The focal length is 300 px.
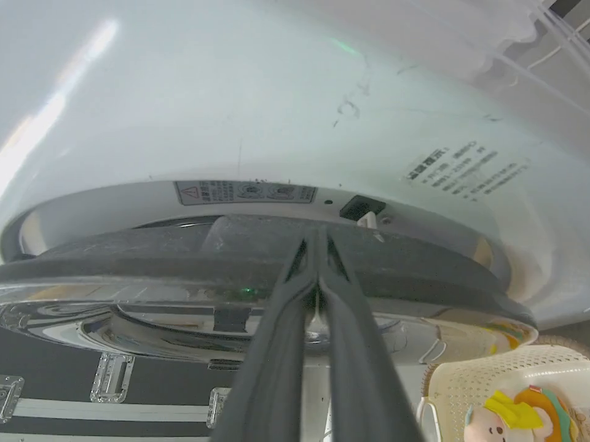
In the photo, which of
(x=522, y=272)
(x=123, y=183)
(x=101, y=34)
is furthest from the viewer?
(x=522, y=272)

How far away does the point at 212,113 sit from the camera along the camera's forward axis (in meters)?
0.093

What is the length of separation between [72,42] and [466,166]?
13.1 centimetres

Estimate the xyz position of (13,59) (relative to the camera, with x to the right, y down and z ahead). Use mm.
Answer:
(-74, -42, 78)

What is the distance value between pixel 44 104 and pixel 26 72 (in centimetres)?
1.1

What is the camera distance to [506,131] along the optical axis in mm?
99

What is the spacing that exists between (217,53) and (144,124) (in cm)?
3.7

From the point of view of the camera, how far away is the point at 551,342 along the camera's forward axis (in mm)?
343

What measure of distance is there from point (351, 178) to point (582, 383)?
55.4 cm

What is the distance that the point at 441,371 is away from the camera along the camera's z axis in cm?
48.5

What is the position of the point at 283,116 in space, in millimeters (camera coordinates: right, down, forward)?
(-4, -33, 94)

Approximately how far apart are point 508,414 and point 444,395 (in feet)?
0.358

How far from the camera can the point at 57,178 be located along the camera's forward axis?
0.398 feet

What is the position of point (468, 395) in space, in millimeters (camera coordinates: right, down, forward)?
(298, 301, 500)

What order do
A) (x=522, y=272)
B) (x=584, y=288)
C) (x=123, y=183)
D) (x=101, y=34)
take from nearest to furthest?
(x=101, y=34) → (x=123, y=183) → (x=522, y=272) → (x=584, y=288)

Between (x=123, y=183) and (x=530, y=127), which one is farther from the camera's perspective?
(x=123, y=183)

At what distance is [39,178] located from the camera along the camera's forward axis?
4.76 inches

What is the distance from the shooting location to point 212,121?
0.096m

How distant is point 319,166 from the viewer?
0.372ft

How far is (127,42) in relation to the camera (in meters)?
0.075

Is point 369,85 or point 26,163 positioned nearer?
point 369,85

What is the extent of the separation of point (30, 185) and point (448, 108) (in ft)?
0.529

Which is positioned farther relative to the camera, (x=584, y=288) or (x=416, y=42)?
(x=584, y=288)
